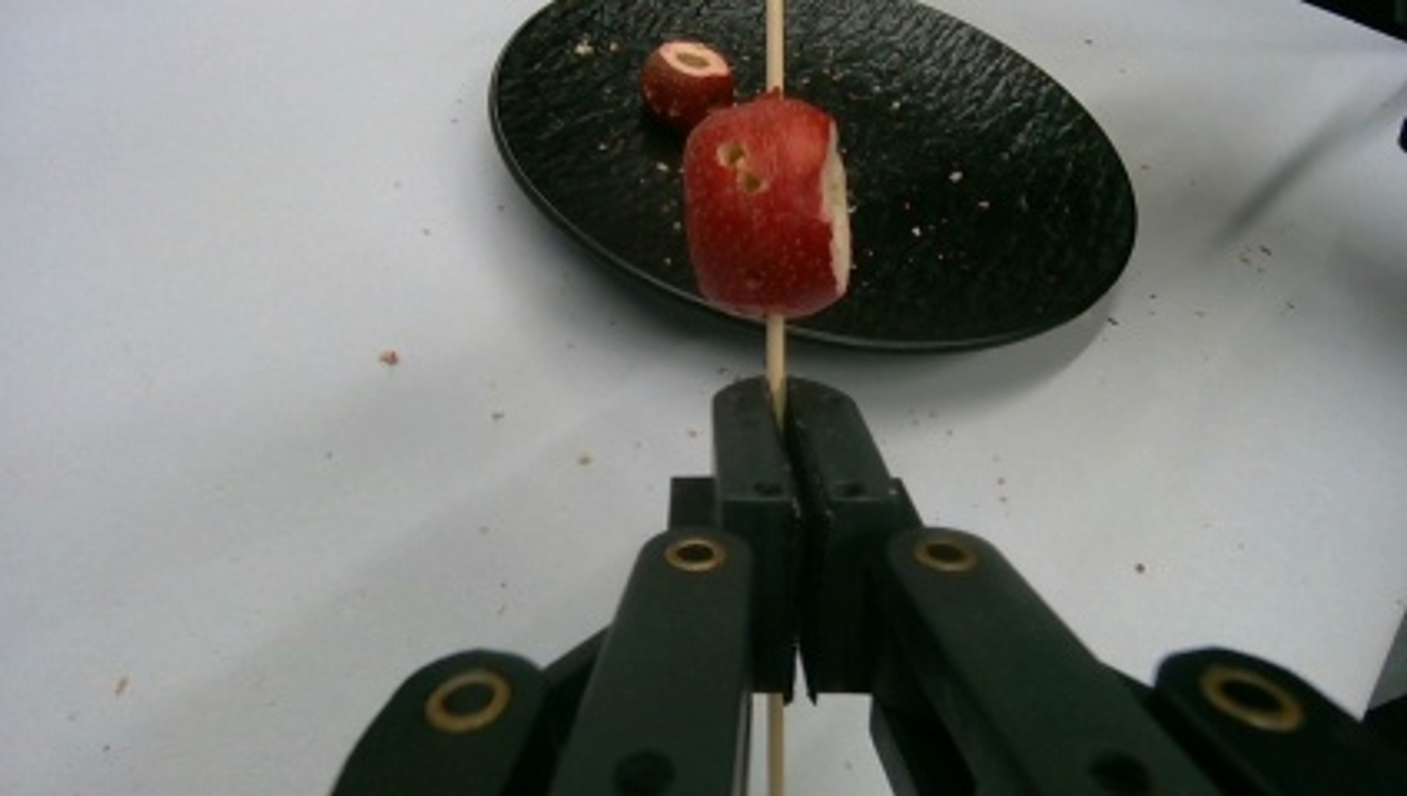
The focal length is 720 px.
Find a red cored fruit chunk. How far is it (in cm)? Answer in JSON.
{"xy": [764, 207], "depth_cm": 7.9}
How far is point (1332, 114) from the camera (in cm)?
34.0
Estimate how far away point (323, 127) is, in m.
0.230
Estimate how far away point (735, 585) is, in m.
0.067
